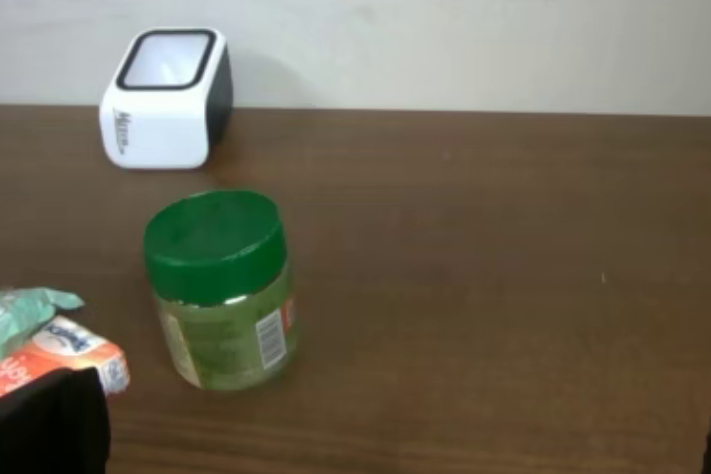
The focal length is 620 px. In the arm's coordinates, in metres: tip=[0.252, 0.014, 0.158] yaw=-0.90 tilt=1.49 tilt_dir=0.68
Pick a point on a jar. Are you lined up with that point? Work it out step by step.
Jar: pixel (215, 237)
Going straight down, the gripper lands: below the picture
Error right in the picture: about -0.090 m
Error up in the picture: about 0.173 m
Picture right, in the arm's axes = (cos(yaw), sin(yaw)) = (cos(-0.90), sin(-0.90)) = (0.622, -0.783)
Picture up, in the arm's axes = (-sin(yaw), cos(yaw)) = (0.783, 0.622)
Move = error right * picture right + error up * picture up = -0.090 * (0.622, -0.783) + 0.173 * (0.783, 0.622) = (0.079, 0.178) m
Goal = tip + move = (0.252, 0.014) + (0.079, 0.178) = (0.331, 0.192) m
Distance to move = sqrt(0.079^2 + 0.178^2) = 0.195 m
Lined up (within 0.02 m)? 0.195 >= 0.02, so no
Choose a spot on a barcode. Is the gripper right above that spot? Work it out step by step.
Barcode: pixel (270, 327)
Going straight down, the gripper lands: below the picture
Error right in the picture: about -0.067 m
Error up in the picture: about 0.164 m
Picture right, in the arm's axes = (cos(yaw), sin(yaw)) = (cos(-0.90), sin(-0.90)) = (0.622, -0.783)
Picture up, in the arm's axes = (-sin(yaw), cos(yaw)) = (0.783, 0.622)
Move = error right * picture right + error up * picture up = -0.067 * (0.622, -0.783) + 0.164 * (0.783, 0.622) = (0.087, 0.154) m
Goal = tip + move = (0.252, 0.014) + (0.087, 0.154) = (0.339, 0.168) m
Distance to move = sqrt(0.087^2 + 0.154^2) = 0.177 m
Lined up (within 0.02 m)? 0.177 >= 0.02, so no
